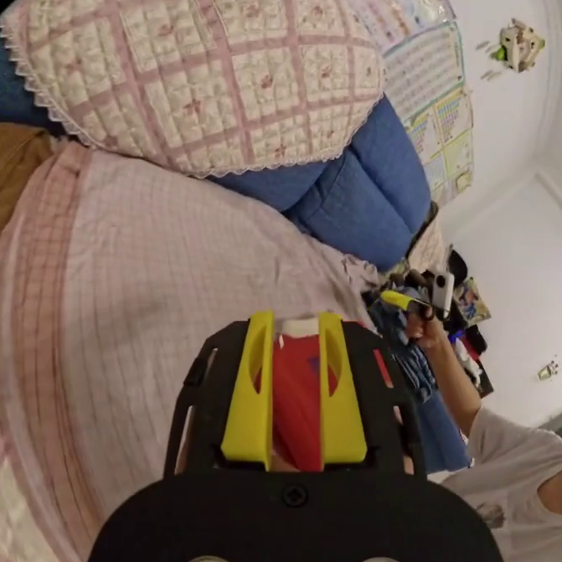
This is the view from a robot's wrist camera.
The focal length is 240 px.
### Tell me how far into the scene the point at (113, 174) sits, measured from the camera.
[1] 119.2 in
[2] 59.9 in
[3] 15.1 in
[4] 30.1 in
3

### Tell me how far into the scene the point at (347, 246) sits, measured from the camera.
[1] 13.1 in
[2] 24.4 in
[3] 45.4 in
3

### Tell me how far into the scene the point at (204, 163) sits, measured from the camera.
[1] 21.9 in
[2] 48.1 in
1

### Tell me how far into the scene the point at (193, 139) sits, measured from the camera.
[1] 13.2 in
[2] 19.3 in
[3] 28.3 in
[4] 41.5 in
2

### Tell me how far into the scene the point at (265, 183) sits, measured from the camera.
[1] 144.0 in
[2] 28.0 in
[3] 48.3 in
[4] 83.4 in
2

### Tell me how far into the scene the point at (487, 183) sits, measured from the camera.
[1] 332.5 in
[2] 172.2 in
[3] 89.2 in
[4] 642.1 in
3

